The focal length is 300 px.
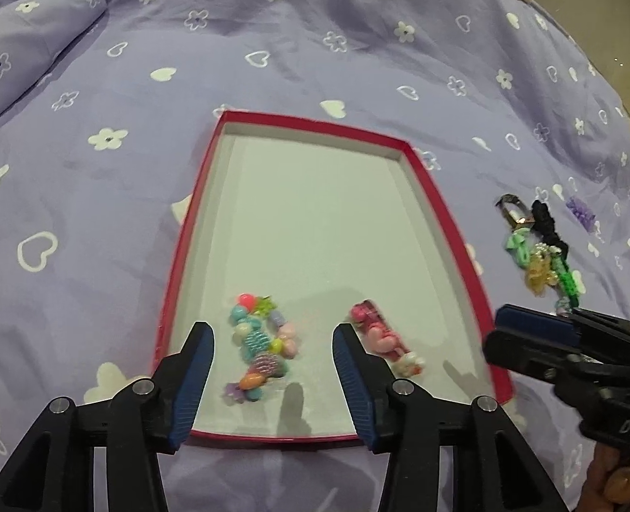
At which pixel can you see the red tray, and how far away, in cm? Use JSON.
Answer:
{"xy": [441, 208], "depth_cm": 26.0}

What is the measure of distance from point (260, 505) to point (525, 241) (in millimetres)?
366

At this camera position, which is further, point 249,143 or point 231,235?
point 249,143

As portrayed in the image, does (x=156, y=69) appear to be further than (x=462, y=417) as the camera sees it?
Yes

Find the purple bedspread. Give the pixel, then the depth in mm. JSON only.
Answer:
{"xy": [93, 179], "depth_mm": 207}

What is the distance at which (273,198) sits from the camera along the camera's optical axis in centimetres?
24.4

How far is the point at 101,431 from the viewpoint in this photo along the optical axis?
0.177 feet

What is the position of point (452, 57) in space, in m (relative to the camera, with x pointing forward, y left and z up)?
(0.444, -0.285, 0.381)

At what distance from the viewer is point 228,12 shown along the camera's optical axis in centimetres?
35.6

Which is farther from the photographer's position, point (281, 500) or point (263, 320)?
point (263, 320)

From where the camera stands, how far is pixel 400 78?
428 millimetres

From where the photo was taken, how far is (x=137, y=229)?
0.19m

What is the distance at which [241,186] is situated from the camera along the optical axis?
0.25m

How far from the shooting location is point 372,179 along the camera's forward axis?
0.30 meters

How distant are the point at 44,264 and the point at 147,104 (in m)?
0.23

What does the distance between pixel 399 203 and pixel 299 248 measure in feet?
0.42

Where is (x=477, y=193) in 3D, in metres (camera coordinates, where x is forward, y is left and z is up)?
(0.336, -0.210, 0.078)

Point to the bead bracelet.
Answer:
(260, 348)

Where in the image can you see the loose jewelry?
(538, 251)

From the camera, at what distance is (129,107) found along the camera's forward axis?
0.27 m

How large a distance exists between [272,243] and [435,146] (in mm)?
294
